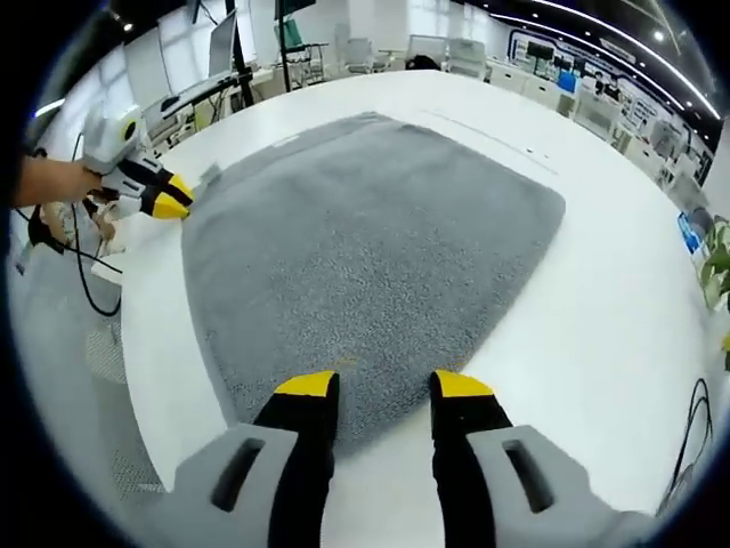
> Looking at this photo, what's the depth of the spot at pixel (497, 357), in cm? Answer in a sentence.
In this image, the depth of the spot at pixel (497, 357) is roughly 13.6 centimetres.
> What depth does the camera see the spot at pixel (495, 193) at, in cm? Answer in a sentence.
Measured from the camera, the spot at pixel (495, 193) is 23.4 centimetres away.
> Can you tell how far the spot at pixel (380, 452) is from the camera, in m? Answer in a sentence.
The distance from the camera to the spot at pixel (380, 452) is 0.107 metres.
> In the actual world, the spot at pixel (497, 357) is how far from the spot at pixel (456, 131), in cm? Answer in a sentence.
A straight line from the spot at pixel (497, 357) to the spot at pixel (456, 131) would be 34.4 centimetres long.
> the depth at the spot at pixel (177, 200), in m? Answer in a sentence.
In camera coordinates, the spot at pixel (177, 200) has a depth of 0.227 metres.
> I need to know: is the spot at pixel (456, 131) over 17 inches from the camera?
No.
